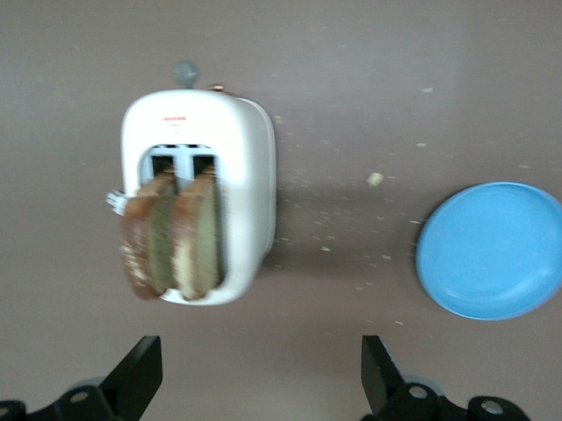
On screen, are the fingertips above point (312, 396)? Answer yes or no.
yes
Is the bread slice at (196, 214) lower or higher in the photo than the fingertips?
higher
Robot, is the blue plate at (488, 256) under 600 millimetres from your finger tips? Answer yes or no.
yes
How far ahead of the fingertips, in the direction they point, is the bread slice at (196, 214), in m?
0.119 metres
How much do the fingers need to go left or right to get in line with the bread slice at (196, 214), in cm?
left by 6.1 centimetres
